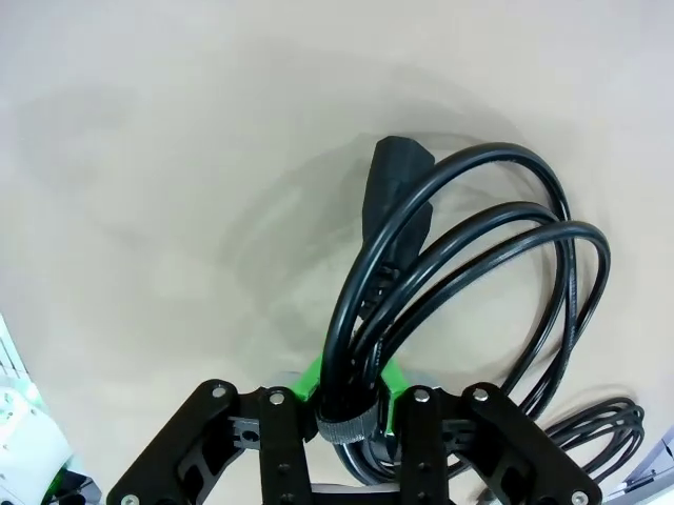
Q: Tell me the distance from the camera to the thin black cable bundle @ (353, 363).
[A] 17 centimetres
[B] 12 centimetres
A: [B] 12 centimetres
